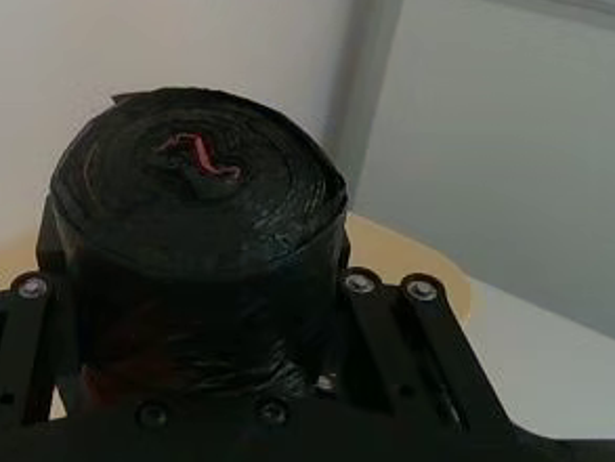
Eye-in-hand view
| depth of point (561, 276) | 91.4 centimetres. |
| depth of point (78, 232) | 14.0 centimetres. |
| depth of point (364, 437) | 12.0 centimetres. |
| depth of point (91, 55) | 50.7 centimetres. |
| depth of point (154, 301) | 13.9 centimetres. |
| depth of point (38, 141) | 49.8 centimetres. |
